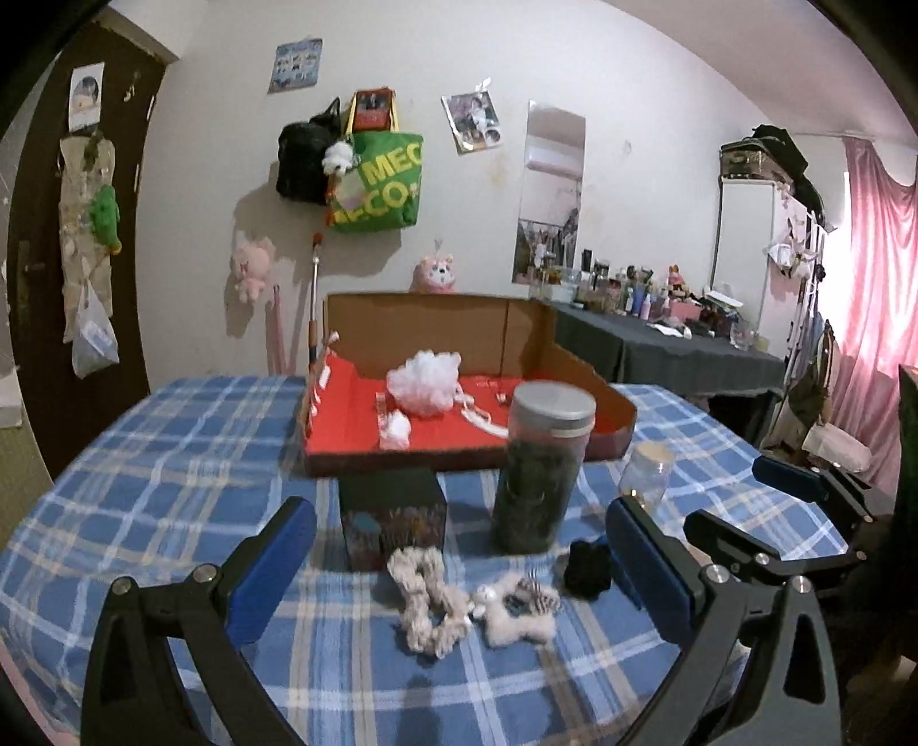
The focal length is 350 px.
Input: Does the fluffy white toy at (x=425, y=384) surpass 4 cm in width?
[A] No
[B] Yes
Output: B
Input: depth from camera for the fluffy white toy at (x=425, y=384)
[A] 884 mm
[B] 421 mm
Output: B
